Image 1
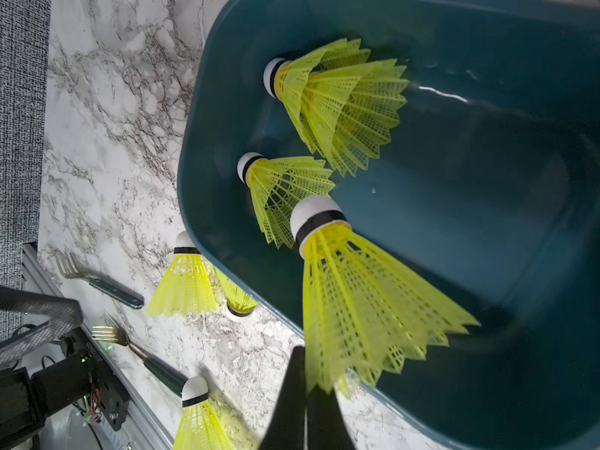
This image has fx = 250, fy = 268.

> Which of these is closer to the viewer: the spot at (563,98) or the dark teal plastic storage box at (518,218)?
spot at (563,98)
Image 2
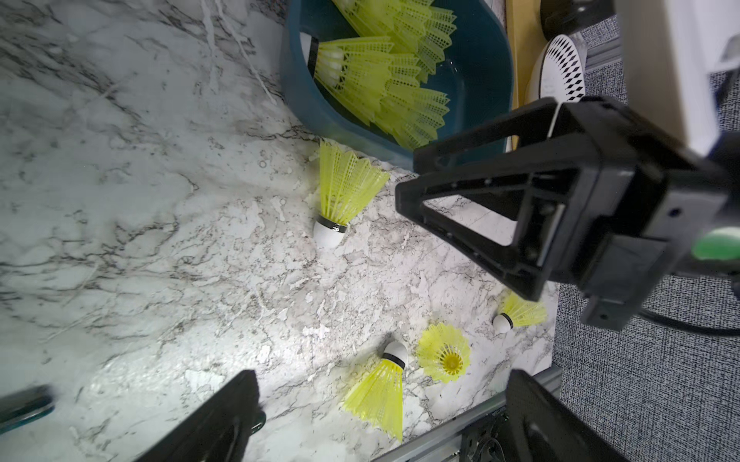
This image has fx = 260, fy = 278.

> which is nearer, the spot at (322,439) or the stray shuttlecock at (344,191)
stray shuttlecock at (344,191)
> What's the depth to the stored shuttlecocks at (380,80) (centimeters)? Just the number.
20.6
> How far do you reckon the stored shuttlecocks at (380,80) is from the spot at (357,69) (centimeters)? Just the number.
2.0
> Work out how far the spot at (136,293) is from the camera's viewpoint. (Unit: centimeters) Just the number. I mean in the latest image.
16.3
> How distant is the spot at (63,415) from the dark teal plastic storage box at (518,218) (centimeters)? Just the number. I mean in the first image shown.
79.2
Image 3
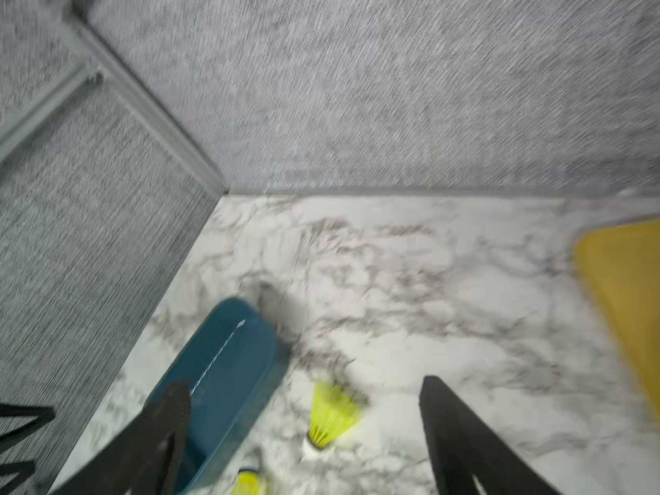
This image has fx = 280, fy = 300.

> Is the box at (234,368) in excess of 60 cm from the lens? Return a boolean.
False
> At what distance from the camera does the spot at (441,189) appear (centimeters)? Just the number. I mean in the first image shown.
15.8
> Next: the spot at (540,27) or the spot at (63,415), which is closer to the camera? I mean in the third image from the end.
spot at (540,27)
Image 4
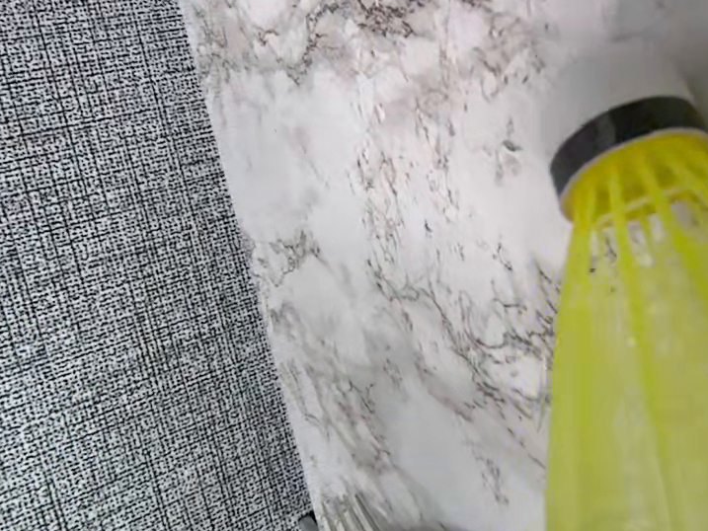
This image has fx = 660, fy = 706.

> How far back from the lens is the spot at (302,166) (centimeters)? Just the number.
32.7
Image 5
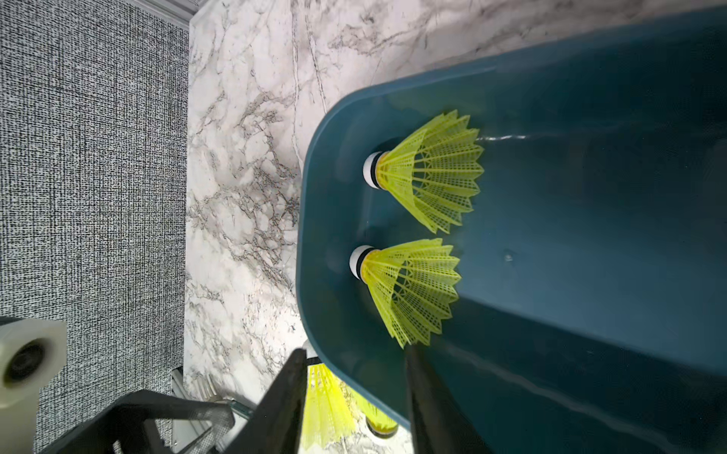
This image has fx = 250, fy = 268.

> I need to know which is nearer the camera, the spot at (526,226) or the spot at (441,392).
spot at (441,392)
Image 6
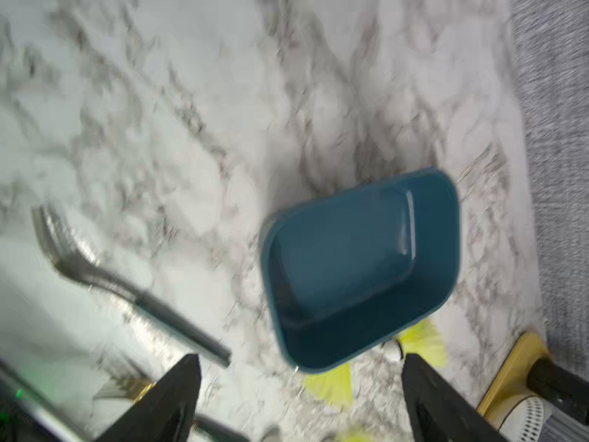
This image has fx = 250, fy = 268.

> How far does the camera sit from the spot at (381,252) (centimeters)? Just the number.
33.7
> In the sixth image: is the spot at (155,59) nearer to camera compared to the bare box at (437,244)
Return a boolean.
True
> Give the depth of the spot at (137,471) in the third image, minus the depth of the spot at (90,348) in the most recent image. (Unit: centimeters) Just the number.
-15.9
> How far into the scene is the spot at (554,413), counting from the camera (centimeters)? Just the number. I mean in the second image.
7.1
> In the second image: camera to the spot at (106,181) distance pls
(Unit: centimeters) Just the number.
15.1
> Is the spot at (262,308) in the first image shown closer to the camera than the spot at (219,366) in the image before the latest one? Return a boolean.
True
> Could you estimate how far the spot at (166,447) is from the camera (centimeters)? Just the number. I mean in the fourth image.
56.9
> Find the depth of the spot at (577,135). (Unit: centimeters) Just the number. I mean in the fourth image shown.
10.2
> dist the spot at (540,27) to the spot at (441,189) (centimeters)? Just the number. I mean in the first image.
8.3
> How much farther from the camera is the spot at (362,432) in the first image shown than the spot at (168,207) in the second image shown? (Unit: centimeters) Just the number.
3.8
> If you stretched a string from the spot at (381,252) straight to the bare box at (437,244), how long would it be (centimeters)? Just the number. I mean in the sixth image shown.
6.9
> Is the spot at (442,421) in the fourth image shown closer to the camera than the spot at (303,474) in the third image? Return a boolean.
True
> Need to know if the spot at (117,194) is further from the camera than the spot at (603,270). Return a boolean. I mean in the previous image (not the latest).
True
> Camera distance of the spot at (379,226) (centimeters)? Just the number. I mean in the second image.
27.3
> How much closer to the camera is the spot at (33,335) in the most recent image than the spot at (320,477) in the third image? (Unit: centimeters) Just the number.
14.1
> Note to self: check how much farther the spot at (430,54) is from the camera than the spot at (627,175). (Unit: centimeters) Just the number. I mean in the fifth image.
6.7
